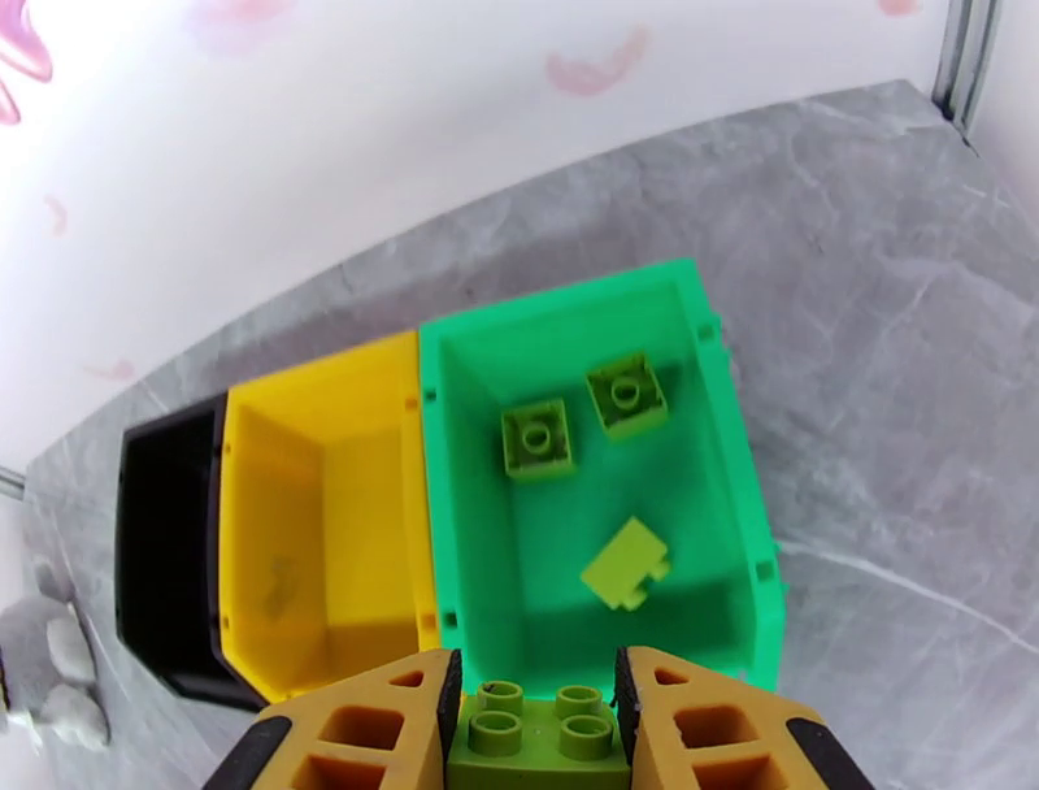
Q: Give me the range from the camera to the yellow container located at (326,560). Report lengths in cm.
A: approx. 29.4 centimeters
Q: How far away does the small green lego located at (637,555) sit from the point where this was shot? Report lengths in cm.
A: approx. 20.3 centimeters
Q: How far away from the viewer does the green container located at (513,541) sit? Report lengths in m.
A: approx. 0.263 meters
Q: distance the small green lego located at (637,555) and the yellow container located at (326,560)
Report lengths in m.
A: approx. 0.187 meters
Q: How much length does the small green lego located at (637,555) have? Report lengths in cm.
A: approx. 3.3 centimeters
